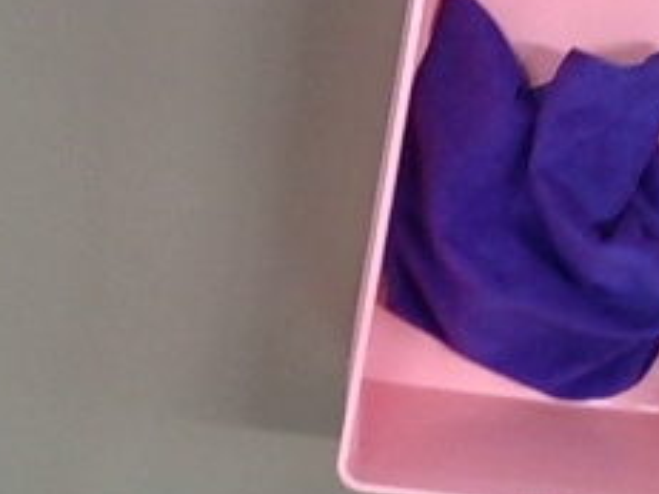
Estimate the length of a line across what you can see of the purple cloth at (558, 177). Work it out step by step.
Real size ≈ 18.5 cm
Endpoints: (508, 374), (590, 56)
Size in pixels = √((590 - 508)² + (374 - 56)²) = 328 px
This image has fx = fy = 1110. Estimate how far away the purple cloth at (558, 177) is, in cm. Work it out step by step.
Depth = focal length · real size / size in pixels = 1110 · 18.5 / 328 = 62.6 cm
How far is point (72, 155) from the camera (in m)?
0.613
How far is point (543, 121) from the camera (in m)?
0.574
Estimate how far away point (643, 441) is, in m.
0.626
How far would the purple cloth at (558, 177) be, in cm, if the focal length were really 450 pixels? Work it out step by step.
Depth = focal length · real size / size in pixels = 450 · 18.5 / 328 = 25.4 cm
